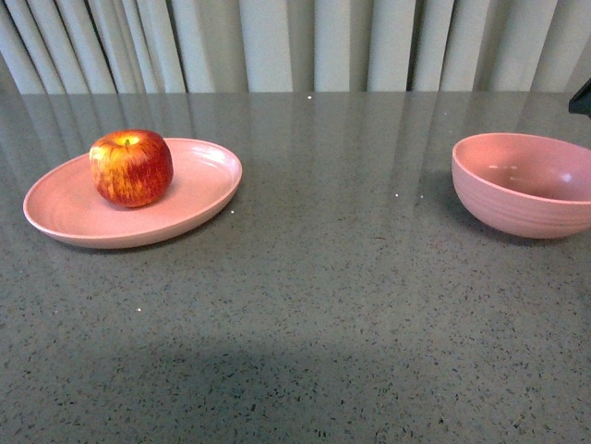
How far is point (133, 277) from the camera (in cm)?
27.8
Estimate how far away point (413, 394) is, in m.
0.200
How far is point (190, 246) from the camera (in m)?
0.308
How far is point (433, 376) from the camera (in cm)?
20.8
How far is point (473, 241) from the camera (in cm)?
31.2
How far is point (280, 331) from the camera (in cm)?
23.5
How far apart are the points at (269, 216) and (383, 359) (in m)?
0.173
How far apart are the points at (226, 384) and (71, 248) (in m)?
0.191
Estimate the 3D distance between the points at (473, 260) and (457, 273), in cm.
2.4
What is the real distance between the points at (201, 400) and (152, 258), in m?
0.136
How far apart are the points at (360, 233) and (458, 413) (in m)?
0.162
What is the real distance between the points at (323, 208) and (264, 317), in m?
0.147
